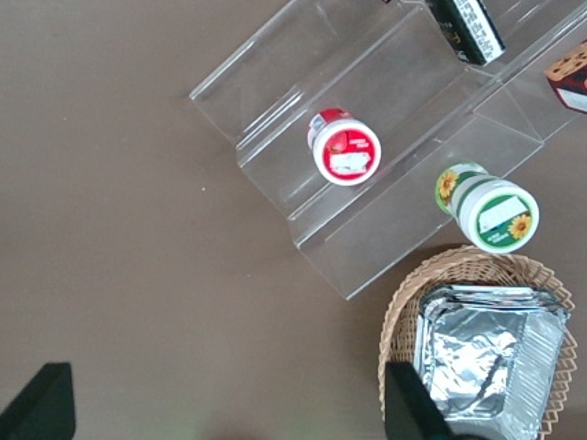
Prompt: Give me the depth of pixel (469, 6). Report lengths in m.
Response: 0.425 m

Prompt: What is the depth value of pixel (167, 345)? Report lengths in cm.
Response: 69.5 cm

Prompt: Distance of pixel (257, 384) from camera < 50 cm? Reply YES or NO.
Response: NO

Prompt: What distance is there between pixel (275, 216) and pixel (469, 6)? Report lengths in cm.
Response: 31.4 cm

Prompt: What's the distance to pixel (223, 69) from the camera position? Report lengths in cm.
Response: 56.6 cm

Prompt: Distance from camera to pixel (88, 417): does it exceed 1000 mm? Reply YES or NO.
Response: NO

